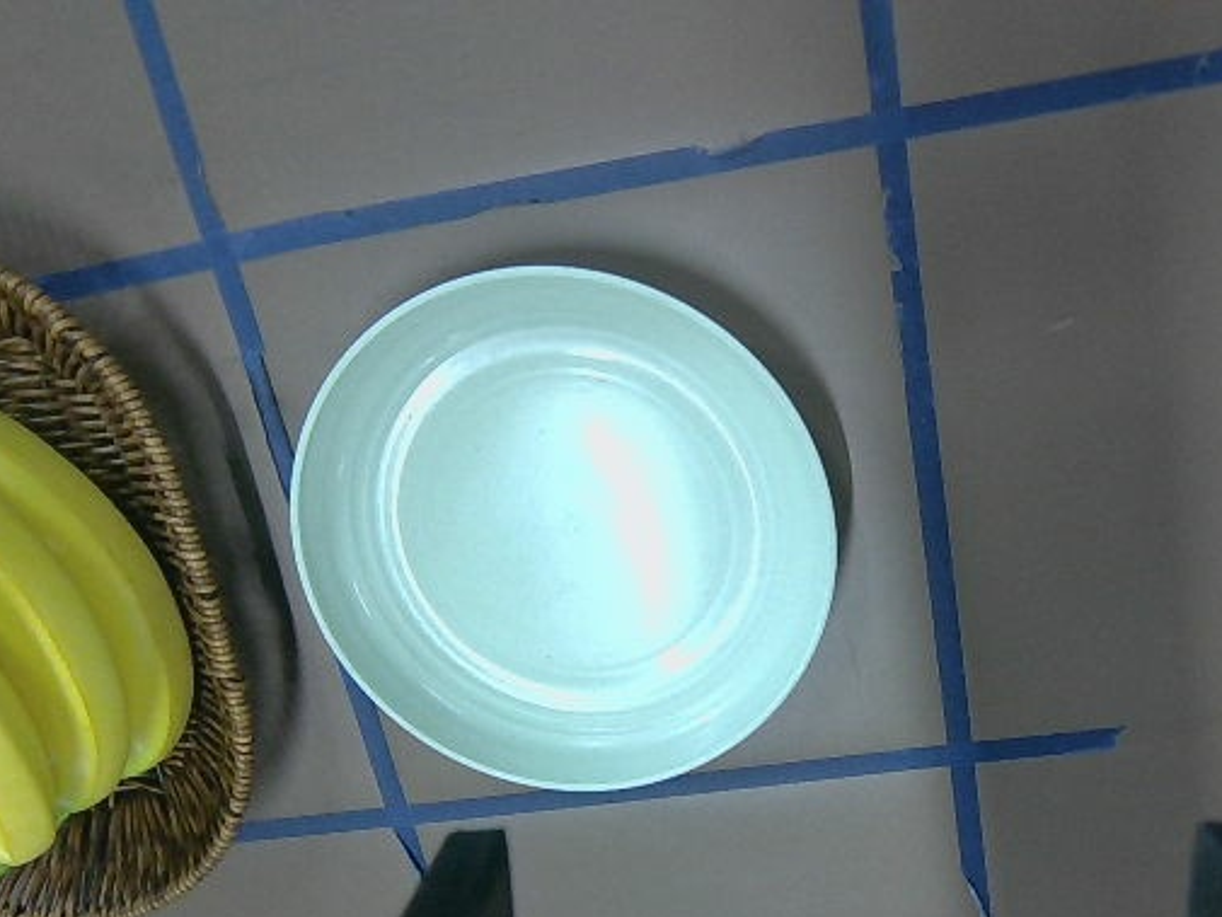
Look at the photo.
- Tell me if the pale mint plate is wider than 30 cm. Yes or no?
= No
